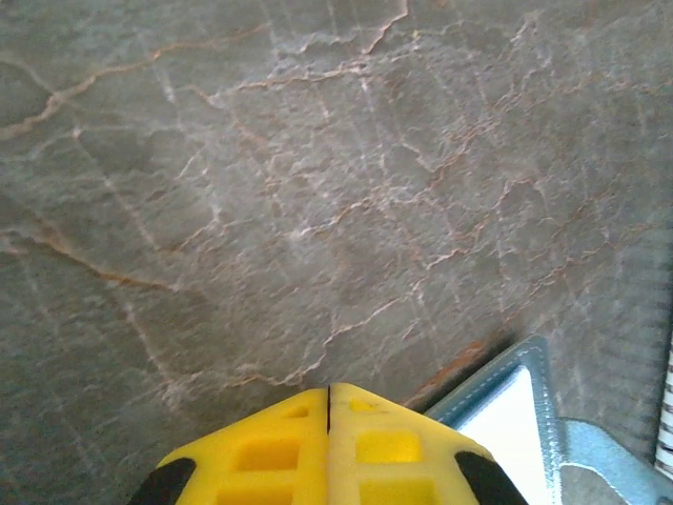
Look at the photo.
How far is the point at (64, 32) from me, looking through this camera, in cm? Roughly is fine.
6 cm.

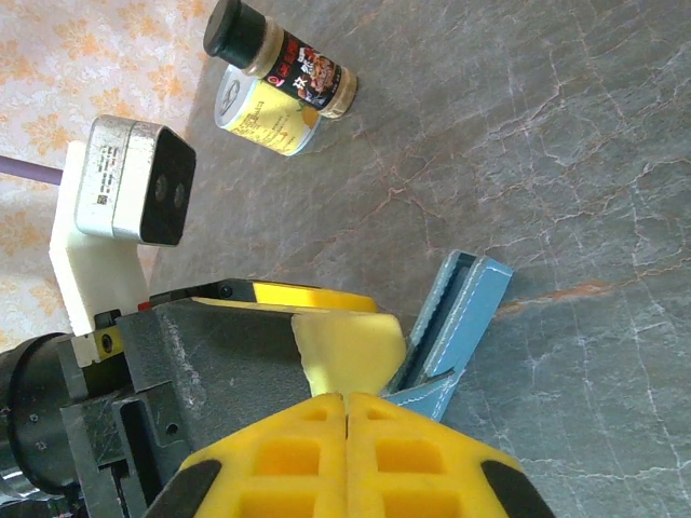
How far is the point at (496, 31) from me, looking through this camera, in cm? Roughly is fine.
23 cm.

